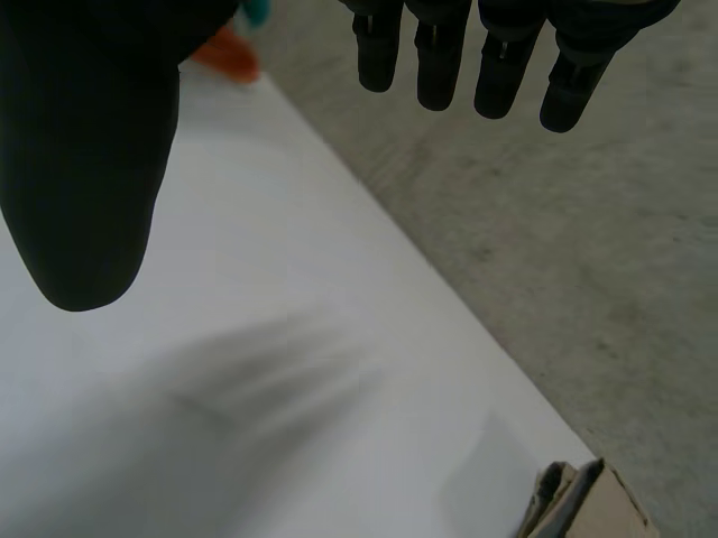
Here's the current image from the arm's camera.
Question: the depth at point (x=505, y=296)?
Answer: 0.652 m

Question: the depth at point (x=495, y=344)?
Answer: 0.648 m

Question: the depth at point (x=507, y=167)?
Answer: 0.637 m

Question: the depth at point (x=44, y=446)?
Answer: 0.178 m

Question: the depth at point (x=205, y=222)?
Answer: 0.359 m

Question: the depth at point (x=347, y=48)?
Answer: 0.748 m

